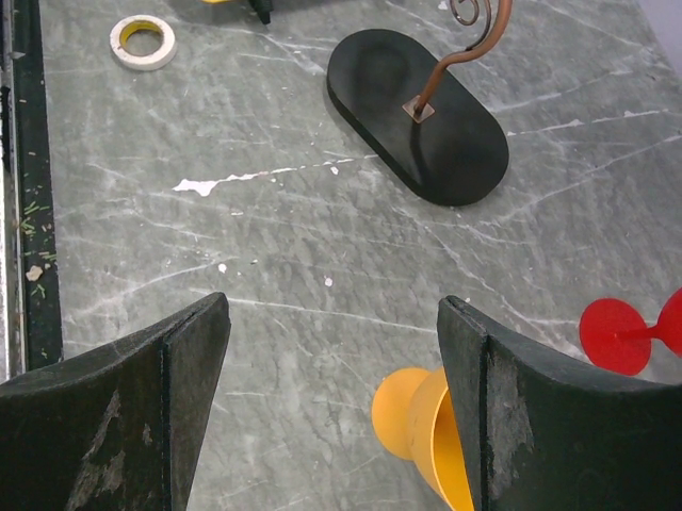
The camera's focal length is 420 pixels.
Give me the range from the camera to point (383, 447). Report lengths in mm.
345 millimetres.
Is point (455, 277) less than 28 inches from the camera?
Yes.
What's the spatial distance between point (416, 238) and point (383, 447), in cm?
18.7 centimetres.
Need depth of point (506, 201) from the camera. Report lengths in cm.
42.8 centimetres.
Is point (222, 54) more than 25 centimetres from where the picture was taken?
Yes.
